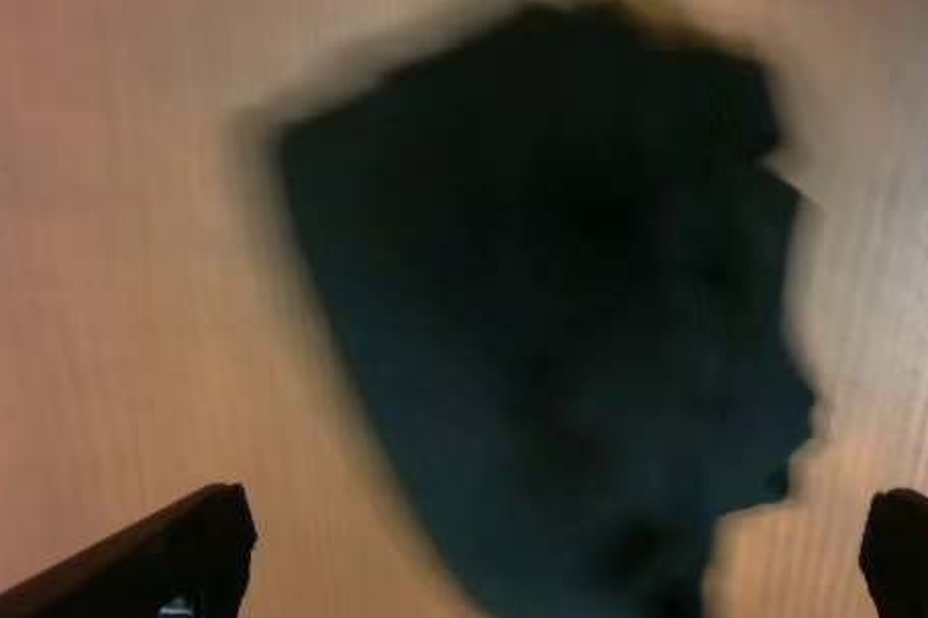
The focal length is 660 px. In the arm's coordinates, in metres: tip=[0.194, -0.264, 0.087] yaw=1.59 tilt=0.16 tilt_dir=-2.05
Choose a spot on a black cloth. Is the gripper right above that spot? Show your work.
Black cloth: pixel (543, 211)
Where the gripper would land: (603, 304)
Error right in the image ≈ -0.018 m
Error up in the image ≈ 0.021 m
Image right, in the arm's axes = (cos(yaw), sin(yaw)) = (cos(1.59), sin(1.59)) = (-0.019, 1.000)
Image up, in the arm's axes = (-sin(yaw), cos(yaw)) = (-1.000, -0.019)
Move = error right × image right + error up × image up = -0.018 × (-0.019, 1.000) + 0.021 × (-1.000, -0.019) = (-0.021, -0.018) m
New position = tip + move = (0.194, -0.264) + (-0.021, -0.018) = (0.173, -0.282) m
Length of the move = √((-0.021)² + (-0.018)²) = 0.028 m
Lined up (within 0.02 m)? 0.028 ≥ 0.02, so no
